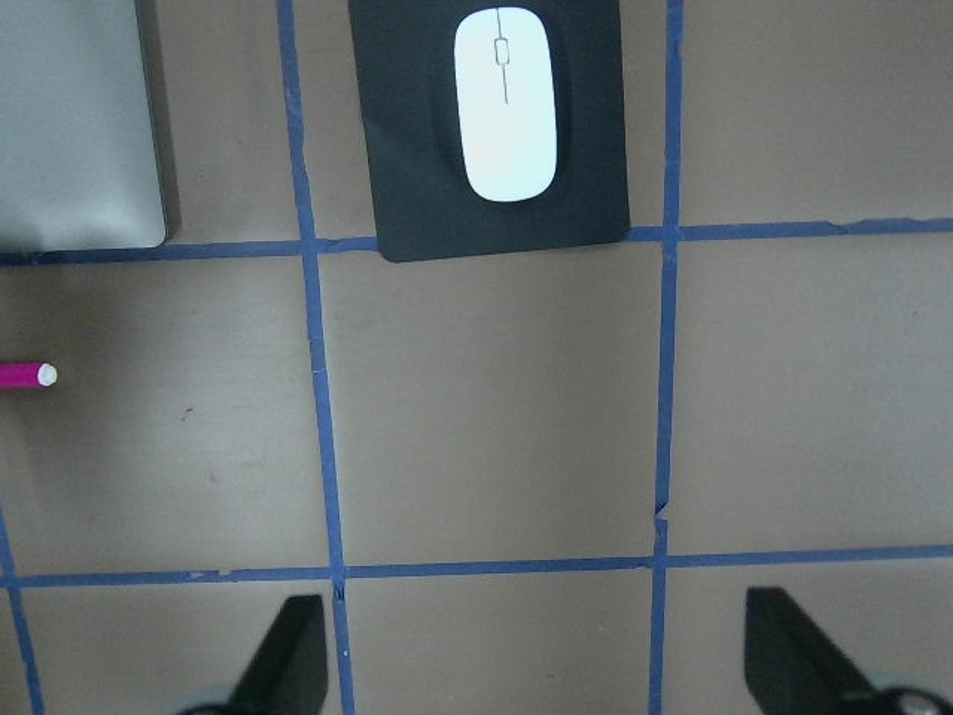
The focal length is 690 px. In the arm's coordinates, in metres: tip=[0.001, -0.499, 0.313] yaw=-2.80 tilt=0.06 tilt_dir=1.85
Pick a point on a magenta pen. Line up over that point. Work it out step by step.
Magenta pen: at (18, 376)
Where the gripper would land: (499, 361)
Gap right in the image ≈ -0.324 m
Gap up in the image ≈ -0.001 m
Image right, in the arm's axes = (cos(yaw), sin(yaw)) = (cos(-2.80), sin(-2.80)) = (-0.942, -0.335)
Image up, in the arm's axes = (-sin(yaw), cos(yaw)) = (0.335, -0.942)
Move = gap right × image right + gap up × image up = -0.324 × (-0.942, -0.335) + (-0.001) × (0.335, -0.942) = (0.305, 0.109) m
Goal = tip + move = (0.001, -0.499) + (0.305, 0.109) = (0.306, -0.390) m
Length of the move = √(0.305² + 0.109²) = 0.324 m
Lined up before the move (within 0.02 m)? 0.324 ≥ 0.02, so no
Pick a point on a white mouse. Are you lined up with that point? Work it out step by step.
White mouse: at (501, 45)
Where the gripper would land: (499, 361)
Gap right in the image ≈ 0.003 m
Gap up in the image ≈ 0.196 m
Image right, in the arm's axes = (cos(yaw), sin(yaw)) = (cos(-2.80), sin(-2.80)) = (-0.942, -0.335)
Image up, in the arm's axes = (-sin(yaw), cos(yaw)) = (0.335, -0.942)
Move = gap right × image right + gap up × image up = 0.003 × (-0.942, -0.335) + 0.196 × (0.335, -0.942) = (0.063, -0.186) m
Goal = tip + move = (0.001, -0.499) + (0.063, -0.186) = (0.064, -0.685) m
Length of the move = √(0.063² + (-0.186)²) = 0.196 m
Lined up (within 0.02 m)? 0.196 ≥ 0.02, so no
